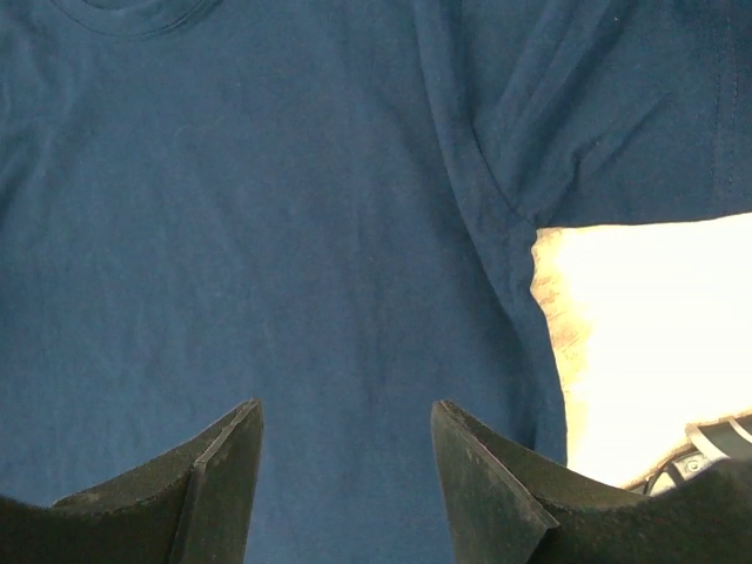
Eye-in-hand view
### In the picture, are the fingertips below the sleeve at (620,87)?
Yes.

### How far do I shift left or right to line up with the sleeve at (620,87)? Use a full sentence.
The TCP must translate sideways to align with the sleeve at (620,87), by 115 mm to the right.

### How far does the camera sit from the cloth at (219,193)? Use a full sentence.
The estimated depth of the cloth from the camera is 293 mm.

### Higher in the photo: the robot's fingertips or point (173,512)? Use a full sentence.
The robot's fingertips are higher in the photo.

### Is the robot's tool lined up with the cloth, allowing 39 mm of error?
No

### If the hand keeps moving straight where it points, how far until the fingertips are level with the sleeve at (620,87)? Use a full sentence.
The forward offset of the sleeve at (620,87) from the gripper's fingertips along the gripper's axis is 126 mm.

